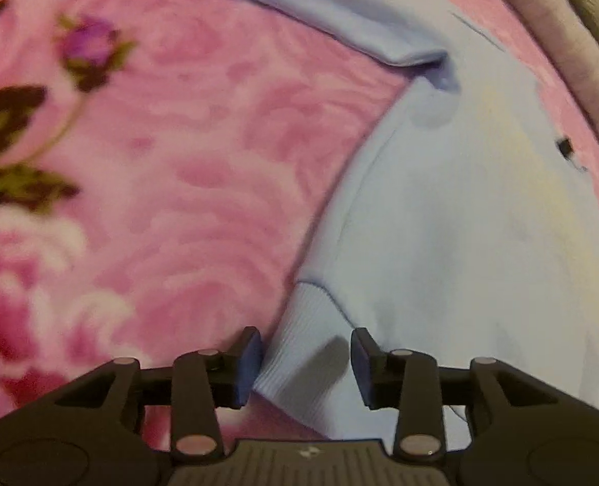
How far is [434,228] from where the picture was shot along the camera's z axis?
0.225m

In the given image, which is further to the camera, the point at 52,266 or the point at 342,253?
the point at 342,253

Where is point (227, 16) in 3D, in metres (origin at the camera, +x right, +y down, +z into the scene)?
(-0.043, -0.135, 0.197)

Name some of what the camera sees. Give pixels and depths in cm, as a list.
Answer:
- pink floral blanket [162, 148]: 16.0 cm
- light blue sweatshirt [460, 225]: 23.8 cm
- small black tag [563, 146]: 42.1 cm

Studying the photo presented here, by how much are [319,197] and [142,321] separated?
10.8 cm

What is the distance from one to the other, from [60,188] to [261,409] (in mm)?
122

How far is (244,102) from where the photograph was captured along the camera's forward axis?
189mm

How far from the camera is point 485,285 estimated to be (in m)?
0.236

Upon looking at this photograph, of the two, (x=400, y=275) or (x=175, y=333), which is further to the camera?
(x=400, y=275)

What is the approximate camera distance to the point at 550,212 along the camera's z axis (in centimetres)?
34.3

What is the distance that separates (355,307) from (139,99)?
141 mm

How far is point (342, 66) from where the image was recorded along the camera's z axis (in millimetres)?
238

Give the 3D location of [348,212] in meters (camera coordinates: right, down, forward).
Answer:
(0.025, -0.016, 0.199)

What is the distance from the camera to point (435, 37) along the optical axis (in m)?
0.258

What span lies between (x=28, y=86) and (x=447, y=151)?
0.264 meters

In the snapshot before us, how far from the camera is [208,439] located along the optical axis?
0.209ft

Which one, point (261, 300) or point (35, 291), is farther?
point (261, 300)

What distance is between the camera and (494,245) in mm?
257
